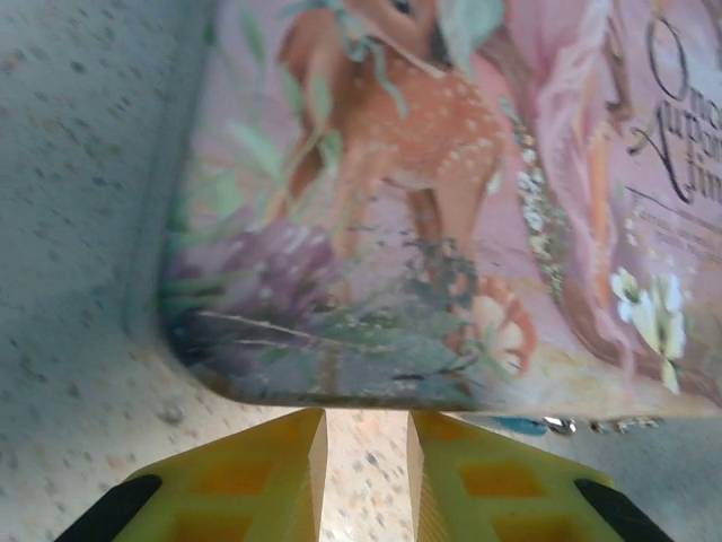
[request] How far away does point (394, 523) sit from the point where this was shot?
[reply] About 6.3 inches from the camera.
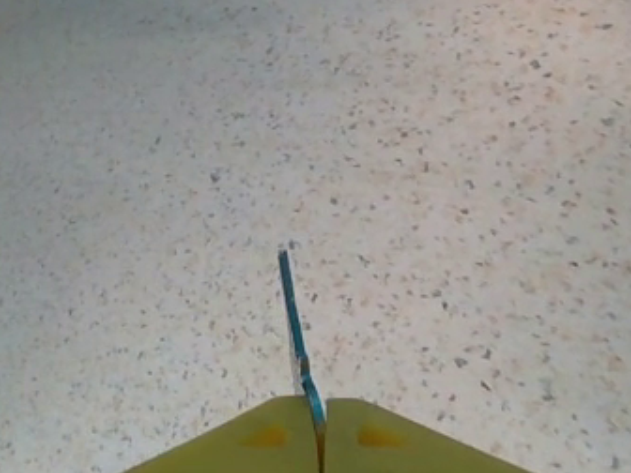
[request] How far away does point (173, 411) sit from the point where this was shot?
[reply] About 12.9 inches from the camera.
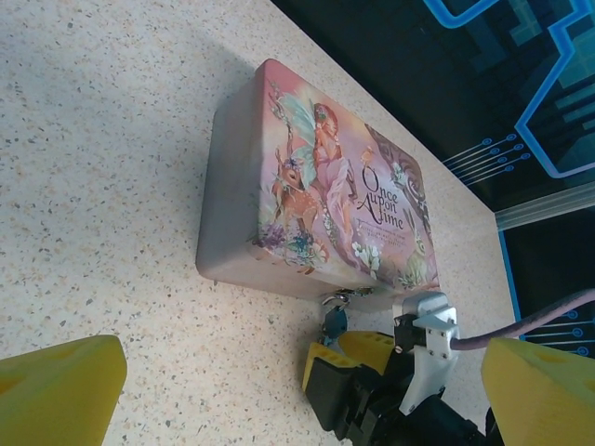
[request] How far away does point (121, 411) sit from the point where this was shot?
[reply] About 8.9 inches from the camera.
